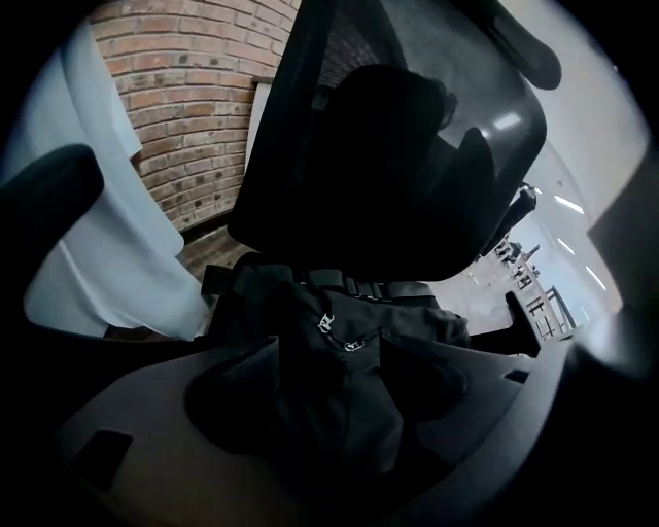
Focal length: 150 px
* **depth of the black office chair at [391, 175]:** 0.168 meters
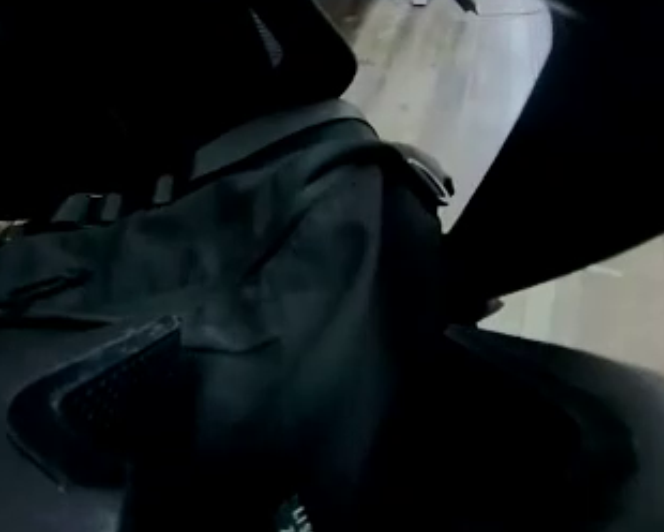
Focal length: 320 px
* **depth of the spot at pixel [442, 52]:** 0.925 meters
